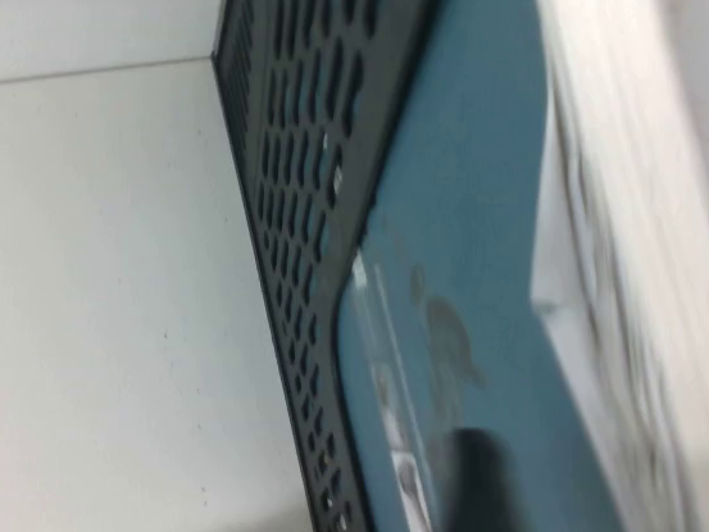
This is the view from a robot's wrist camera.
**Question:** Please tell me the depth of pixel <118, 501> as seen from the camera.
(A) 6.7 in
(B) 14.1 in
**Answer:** (B)

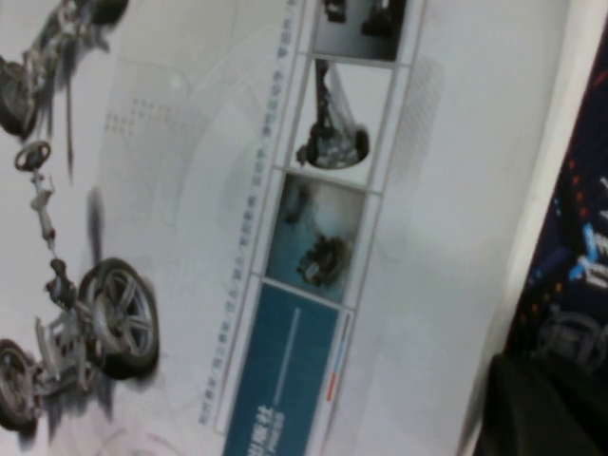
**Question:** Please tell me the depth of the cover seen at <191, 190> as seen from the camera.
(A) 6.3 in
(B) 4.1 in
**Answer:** (A)

